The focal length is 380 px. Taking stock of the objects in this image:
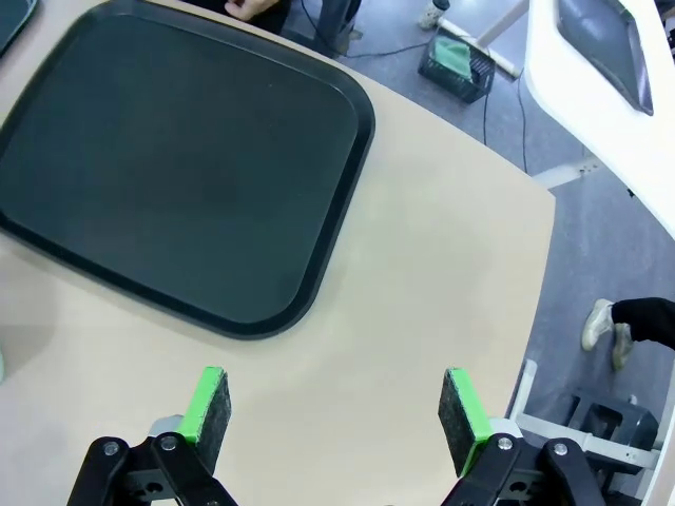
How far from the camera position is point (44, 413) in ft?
0.80

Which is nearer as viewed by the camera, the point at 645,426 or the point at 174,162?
the point at 174,162

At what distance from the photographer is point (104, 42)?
0.936 feet

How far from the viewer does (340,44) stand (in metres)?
1.27

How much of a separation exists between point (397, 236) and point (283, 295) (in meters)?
0.12

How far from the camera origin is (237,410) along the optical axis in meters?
0.29

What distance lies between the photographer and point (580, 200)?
1609 millimetres

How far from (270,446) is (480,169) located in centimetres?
35.1

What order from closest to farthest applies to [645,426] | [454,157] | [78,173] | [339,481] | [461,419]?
[461,419]
[78,173]
[339,481]
[454,157]
[645,426]

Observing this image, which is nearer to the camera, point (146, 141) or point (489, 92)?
point (146, 141)

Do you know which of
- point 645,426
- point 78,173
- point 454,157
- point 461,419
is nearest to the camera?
point 461,419

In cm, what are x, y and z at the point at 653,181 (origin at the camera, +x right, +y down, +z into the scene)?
(58.7, -14.9, 52.3)

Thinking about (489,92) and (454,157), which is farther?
(489,92)

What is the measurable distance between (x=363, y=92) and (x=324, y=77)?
1.64 inches

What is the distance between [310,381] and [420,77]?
143.7 cm

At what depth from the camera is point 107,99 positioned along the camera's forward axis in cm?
28.4

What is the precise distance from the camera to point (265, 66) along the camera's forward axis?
1.085 ft

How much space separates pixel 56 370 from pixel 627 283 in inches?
91.30

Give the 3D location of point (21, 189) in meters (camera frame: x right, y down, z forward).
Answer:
(-0.289, -0.066, 0.254)

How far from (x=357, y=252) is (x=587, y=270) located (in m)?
1.72

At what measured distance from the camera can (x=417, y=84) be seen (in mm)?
1402

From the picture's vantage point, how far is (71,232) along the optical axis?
10.52 inches

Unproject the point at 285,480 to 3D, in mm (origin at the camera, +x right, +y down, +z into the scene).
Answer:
(-48, 196, 298)
